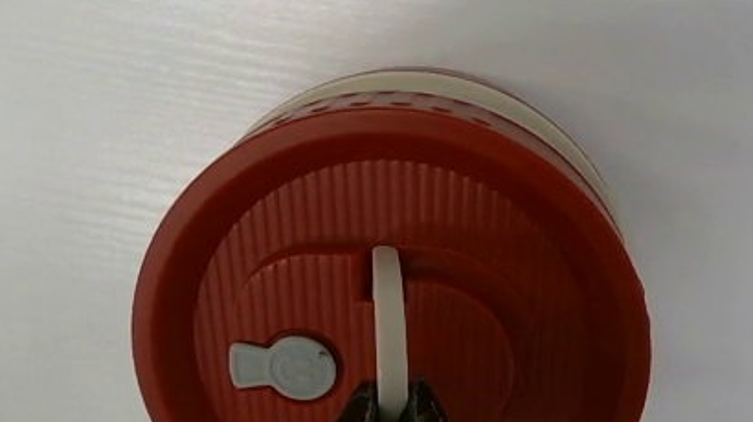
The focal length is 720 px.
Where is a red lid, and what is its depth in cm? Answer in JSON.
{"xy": [526, 309], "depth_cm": 14.7}
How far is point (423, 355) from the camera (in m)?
0.15
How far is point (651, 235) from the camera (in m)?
0.22
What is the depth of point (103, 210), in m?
0.23
